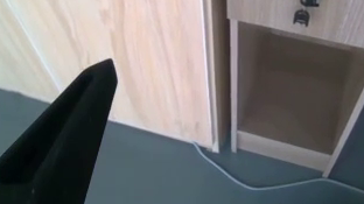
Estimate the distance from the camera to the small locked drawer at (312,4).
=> 59 cm
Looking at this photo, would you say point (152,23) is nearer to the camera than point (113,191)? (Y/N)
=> Y
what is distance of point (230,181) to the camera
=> 112 cm
